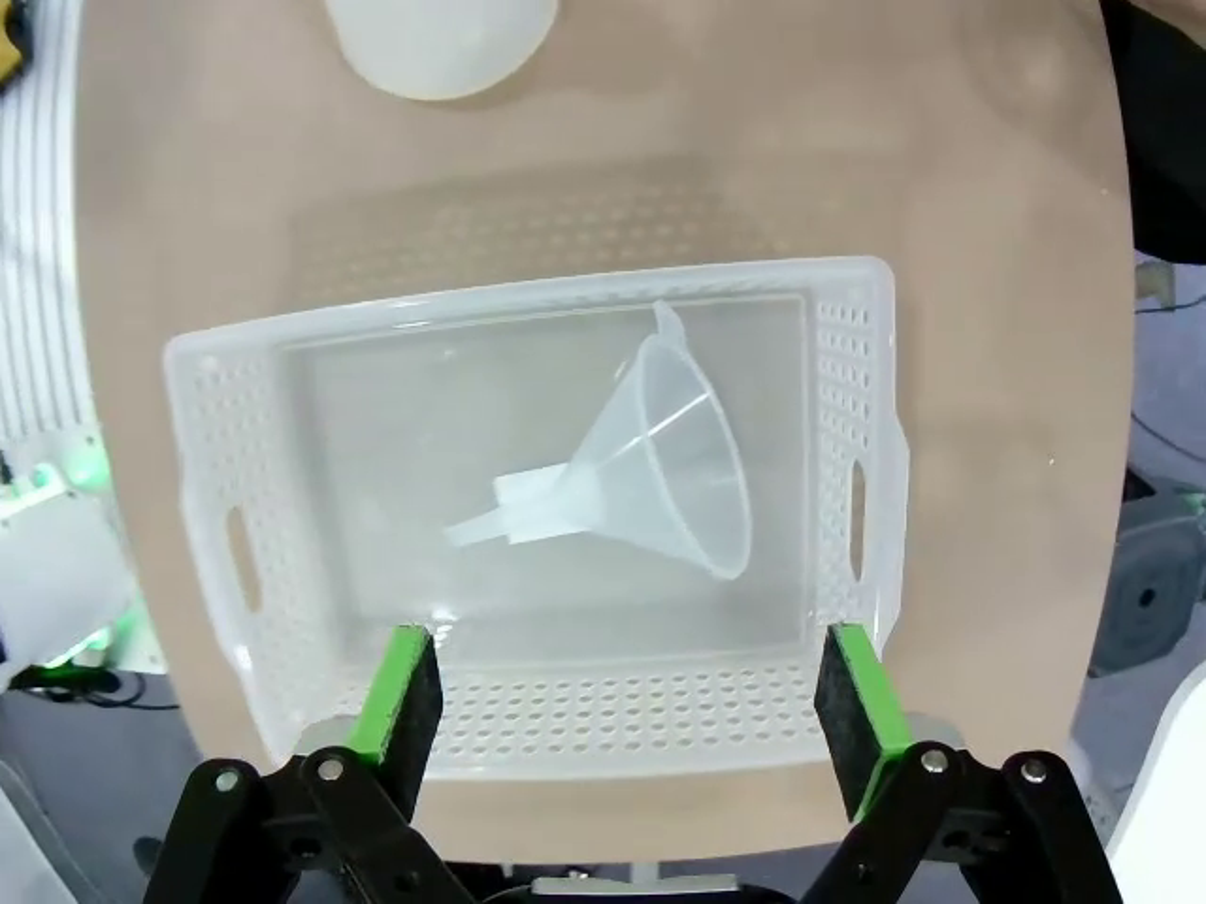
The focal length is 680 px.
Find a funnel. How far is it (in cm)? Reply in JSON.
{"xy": [651, 481], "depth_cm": 32.7}
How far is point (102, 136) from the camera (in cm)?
28.6
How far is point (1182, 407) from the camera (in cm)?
126.9
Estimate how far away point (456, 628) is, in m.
0.352
